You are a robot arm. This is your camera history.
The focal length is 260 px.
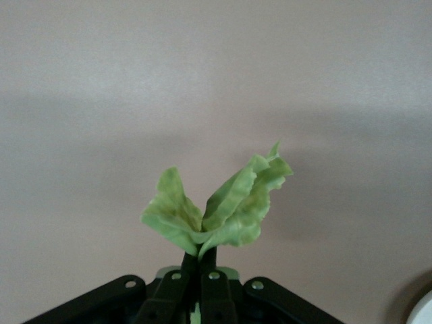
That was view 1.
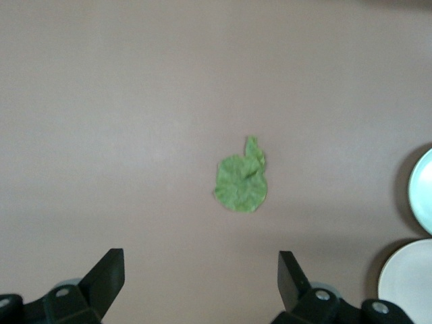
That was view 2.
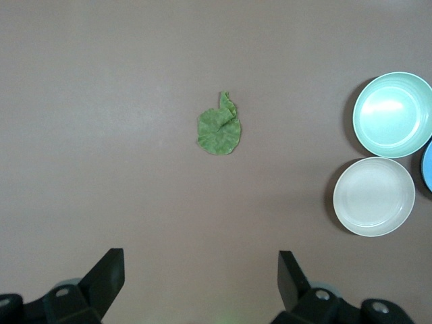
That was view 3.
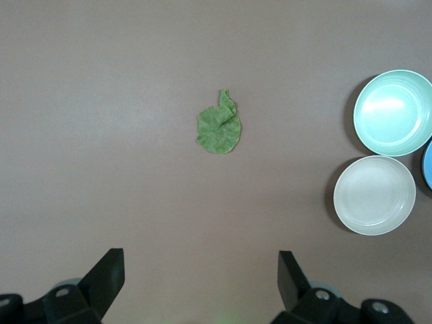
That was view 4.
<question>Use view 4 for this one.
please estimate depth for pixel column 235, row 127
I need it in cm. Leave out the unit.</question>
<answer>62.6</answer>
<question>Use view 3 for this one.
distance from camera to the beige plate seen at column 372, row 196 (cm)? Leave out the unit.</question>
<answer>64.2</answer>
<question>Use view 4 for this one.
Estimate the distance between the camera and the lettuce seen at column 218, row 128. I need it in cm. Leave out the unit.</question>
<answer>62.7</answer>
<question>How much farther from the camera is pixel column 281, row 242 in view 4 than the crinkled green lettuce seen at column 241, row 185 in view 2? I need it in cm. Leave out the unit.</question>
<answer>15.1</answer>
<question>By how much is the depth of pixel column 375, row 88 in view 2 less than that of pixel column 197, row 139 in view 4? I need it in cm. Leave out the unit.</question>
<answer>11.9</answer>
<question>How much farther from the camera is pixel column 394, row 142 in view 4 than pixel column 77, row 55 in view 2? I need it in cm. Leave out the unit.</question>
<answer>8.9</answer>
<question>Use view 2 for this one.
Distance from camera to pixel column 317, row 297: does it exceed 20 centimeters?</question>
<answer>No</answer>
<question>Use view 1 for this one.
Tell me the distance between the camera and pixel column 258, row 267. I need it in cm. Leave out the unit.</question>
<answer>35.0</answer>
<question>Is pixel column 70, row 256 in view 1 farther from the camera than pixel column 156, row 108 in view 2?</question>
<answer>No</answer>
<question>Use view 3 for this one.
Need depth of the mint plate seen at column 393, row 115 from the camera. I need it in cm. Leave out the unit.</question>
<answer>61.8</answer>
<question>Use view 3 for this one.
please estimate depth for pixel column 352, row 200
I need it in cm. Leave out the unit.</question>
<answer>64.4</answer>
